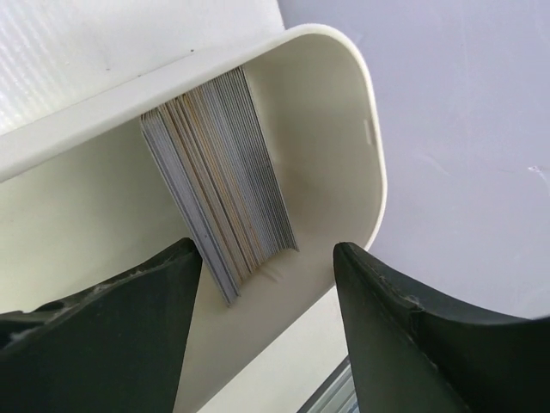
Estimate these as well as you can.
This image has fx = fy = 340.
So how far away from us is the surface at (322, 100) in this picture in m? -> 0.16 meters.
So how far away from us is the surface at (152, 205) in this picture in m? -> 0.17 meters.
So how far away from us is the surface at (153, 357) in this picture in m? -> 0.09 meters.
